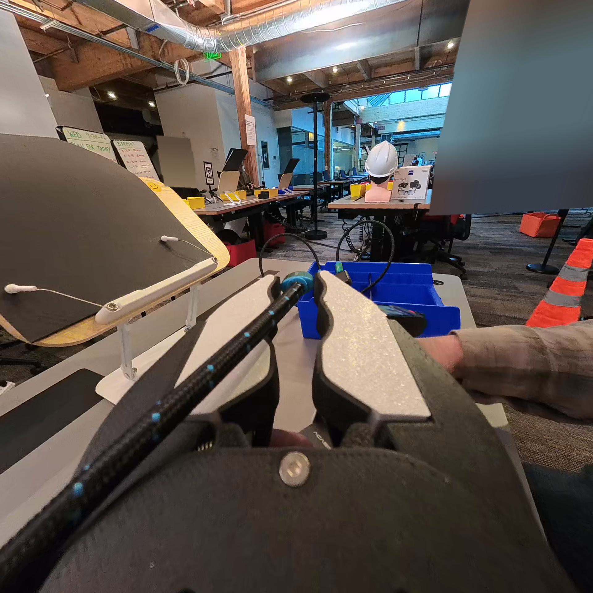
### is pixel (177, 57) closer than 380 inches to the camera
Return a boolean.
True

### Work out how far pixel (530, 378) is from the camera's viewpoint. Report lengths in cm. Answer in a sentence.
The distance from the camera to pixel (530, 378) is 27.8 centimetres.

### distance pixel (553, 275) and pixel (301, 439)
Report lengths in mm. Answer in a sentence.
As the crow flies, pixel (553, 275) to pixel (301, 439) is 3246 millimetres.

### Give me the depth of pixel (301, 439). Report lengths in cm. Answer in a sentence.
Measured from the camera, pixel (301, 439) is 29.3 centimetres away.

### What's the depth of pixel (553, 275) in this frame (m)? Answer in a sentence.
The distance from the camera to pixel (553, 275) is 2.386 metres.

